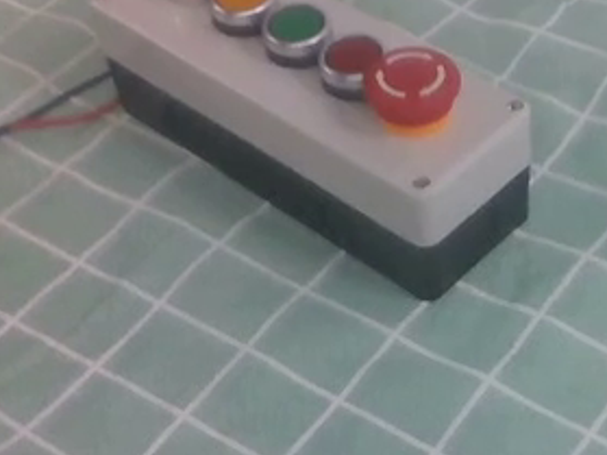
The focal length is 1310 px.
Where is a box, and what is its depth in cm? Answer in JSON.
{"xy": [310, 114], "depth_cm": 53.9}
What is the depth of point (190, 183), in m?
0.608
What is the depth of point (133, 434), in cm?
52.4
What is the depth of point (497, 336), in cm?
55.2
